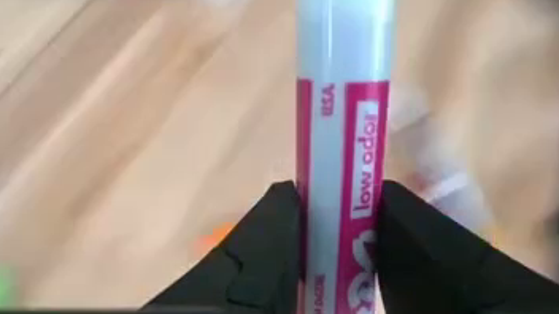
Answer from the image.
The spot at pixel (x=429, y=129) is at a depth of 40.5 centimeters.
